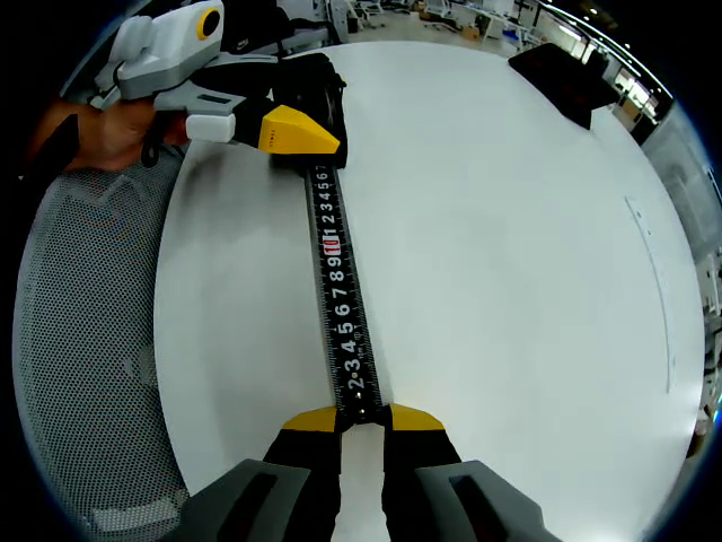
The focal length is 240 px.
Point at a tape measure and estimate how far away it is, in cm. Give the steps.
Pixel: (346, 339)
Opposite edges: (319, 298), (360, 290)
Apparent span = sqrt((360 - 319)**2 + (298 - 290)**2) = 42 px
True span ~ 2.1 cm
Distance = focal length * true span / apparent span = 240 * 2.1 / 42 = 12.0 cm
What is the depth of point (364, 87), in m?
0.206
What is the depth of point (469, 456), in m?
0.110
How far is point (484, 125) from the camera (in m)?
0.183
